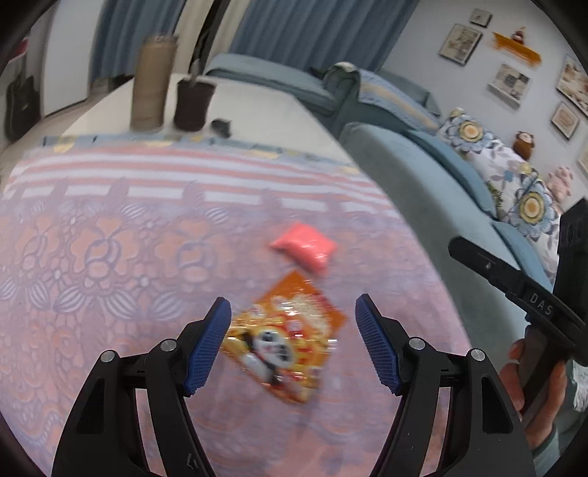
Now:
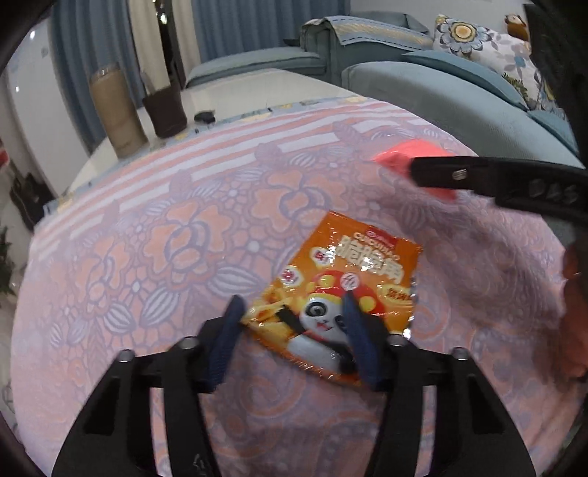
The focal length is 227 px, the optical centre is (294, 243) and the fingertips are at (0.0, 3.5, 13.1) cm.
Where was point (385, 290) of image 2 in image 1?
[315, 339]
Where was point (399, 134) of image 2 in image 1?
[373, 223]
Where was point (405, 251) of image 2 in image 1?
[336, 317]
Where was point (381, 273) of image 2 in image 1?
[315, 326]
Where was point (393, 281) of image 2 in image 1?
[321, 334]
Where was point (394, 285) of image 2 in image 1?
[321, 337]
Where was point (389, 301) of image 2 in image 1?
[317, 346]
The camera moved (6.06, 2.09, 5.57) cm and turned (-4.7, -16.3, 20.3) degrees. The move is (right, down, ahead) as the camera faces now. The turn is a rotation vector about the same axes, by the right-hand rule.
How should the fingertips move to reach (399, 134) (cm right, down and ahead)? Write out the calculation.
Match in image 1: (373, 223)
Lens distortion: too large to triangulate
Depth by eye ≈ 24.4 cm
Right of the camera ≈ 13.5 cm
Down from the camera ≈ -13.9 cm
From the fingertips = (right, down, depth) − fingertips = (13.5, -13.9, 24.4) − (0.0, 3.5, 13.1) = (13.5, -17.4, 11.3) cm
Would closing now pinch that exact spot? no
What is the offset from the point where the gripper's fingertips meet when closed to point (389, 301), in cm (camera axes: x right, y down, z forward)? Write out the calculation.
Match in image 1: (317, 346)
Lens distortion: too large to triangulate
Depth by eye ≈ 11.6 cm
Right of the camera ≈ 5.3 cm
Down from the camera ≈ 3.3 cm
From the fingertips = (right, down, depth) − fingertips = (5.3, 3.3, 11.6) − (0.0, 3.5, 13.1) = (5.3, -0.2, -1.5) cm
Would closing now pinch that exact spot? no
